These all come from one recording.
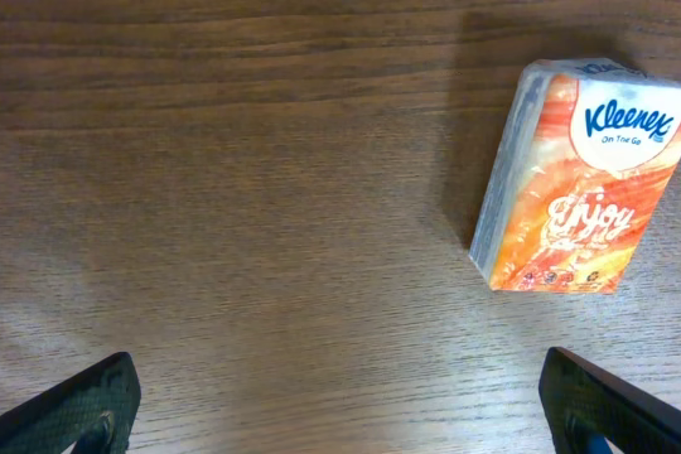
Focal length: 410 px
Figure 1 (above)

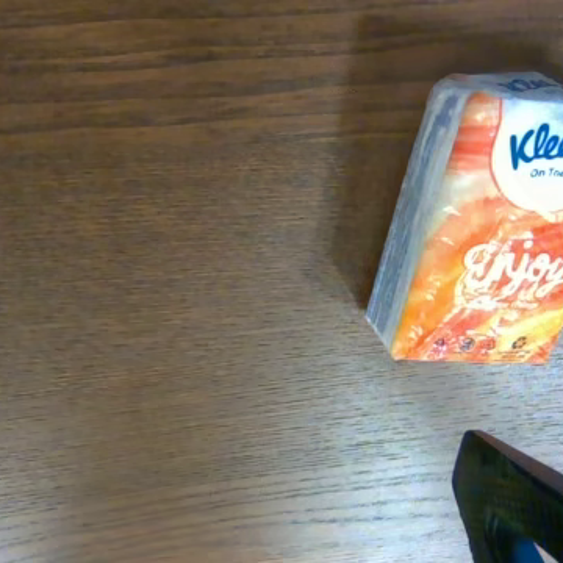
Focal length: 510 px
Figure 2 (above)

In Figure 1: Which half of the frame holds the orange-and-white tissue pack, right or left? right
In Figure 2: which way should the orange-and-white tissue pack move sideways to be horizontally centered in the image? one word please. left
